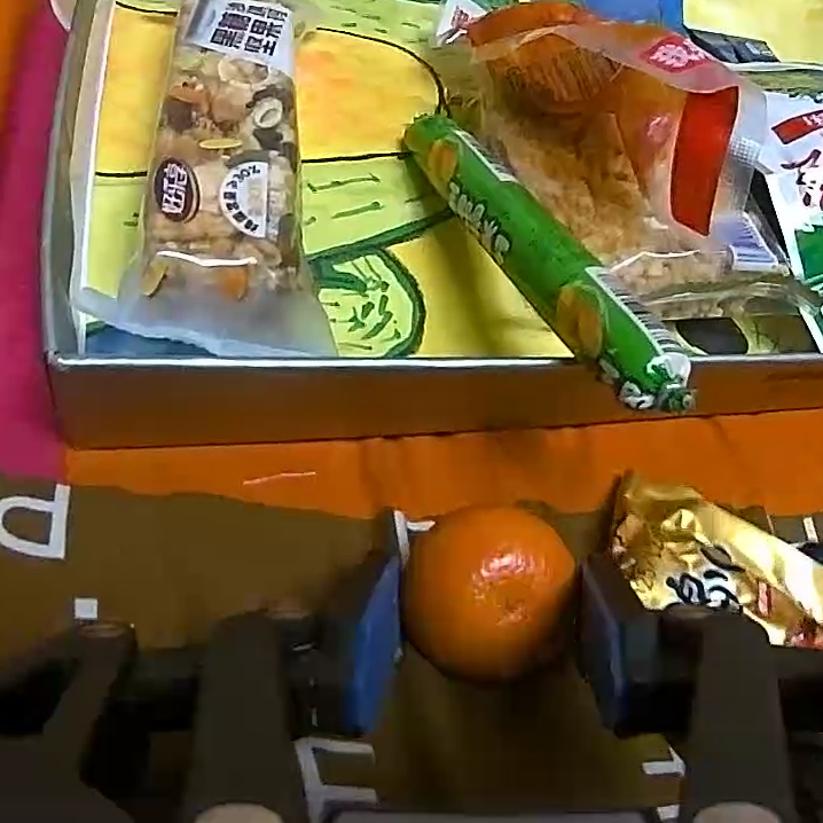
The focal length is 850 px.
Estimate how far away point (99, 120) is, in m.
0.219
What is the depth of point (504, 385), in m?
0.185
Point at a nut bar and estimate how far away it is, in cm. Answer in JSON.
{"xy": [225, 163], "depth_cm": 18.8}
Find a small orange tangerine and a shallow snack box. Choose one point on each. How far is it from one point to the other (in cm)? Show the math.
Small orange tangerine: at (492, 592), depth ~ 13.7 cm
Shallow snack box: at (367, 399), depth ~ 17.6 cm
Difference in the image plane ~ 4.0 cm
Depth difference = 17.6 - 13.7 = 3.9 cm
Straight-line distance = sqrt(difference in the image plane**2 + depth difference**2) = sqrt(4.0**2 + 3.9**2) = 5.6 cm
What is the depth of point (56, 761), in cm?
6.3
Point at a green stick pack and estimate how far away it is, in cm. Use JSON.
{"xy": [541, 256], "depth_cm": 18.8}
